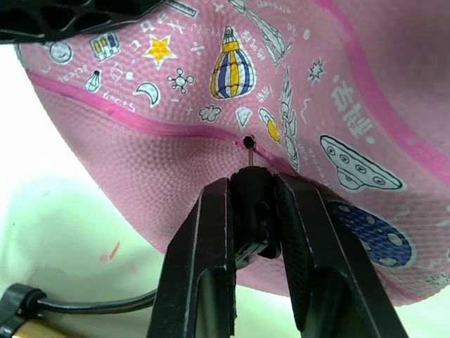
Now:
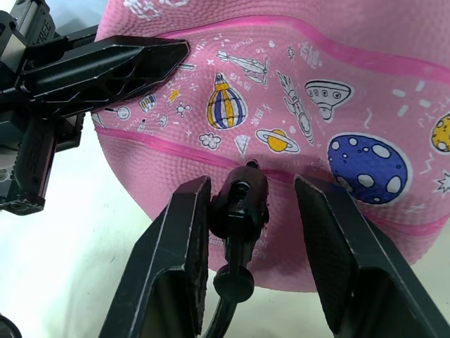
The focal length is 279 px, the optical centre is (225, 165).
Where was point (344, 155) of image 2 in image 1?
moved
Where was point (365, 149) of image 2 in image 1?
moved
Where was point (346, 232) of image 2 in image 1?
on the gripper
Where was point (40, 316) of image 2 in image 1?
out of view
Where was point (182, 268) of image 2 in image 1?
on the gripper
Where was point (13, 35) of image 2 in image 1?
out of view
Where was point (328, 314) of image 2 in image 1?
on the gripper
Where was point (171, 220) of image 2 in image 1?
on the gripper
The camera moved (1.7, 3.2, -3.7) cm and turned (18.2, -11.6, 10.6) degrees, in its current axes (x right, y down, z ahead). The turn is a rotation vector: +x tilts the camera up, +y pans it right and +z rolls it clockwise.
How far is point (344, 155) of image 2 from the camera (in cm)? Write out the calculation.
In image 1: it moved, so can't triangulate
Depth ≈ 8.2 cm
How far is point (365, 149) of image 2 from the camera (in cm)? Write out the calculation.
In image 1: it moved, so can't triangulate
Depth ≈ 7.7 cm
